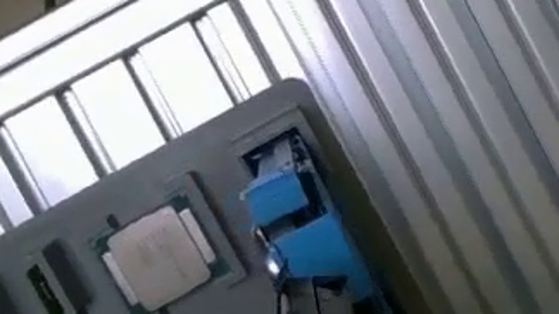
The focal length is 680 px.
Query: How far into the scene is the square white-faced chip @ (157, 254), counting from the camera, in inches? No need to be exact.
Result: About 13 inches.
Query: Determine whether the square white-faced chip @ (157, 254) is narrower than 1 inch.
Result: No.
